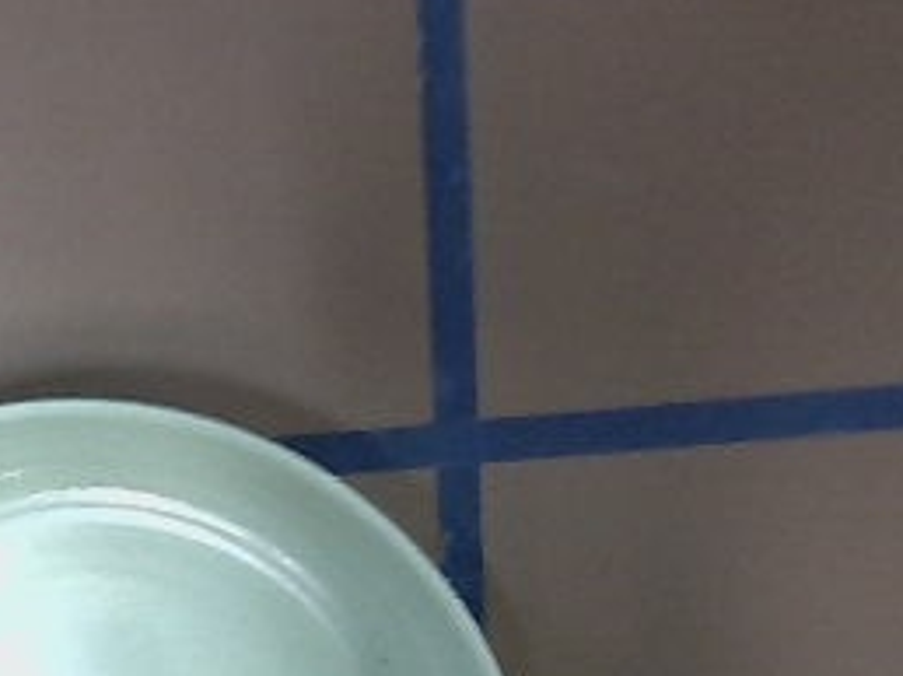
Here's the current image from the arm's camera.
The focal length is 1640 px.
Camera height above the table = 0.35 metres
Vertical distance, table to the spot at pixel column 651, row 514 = 0.00 metres
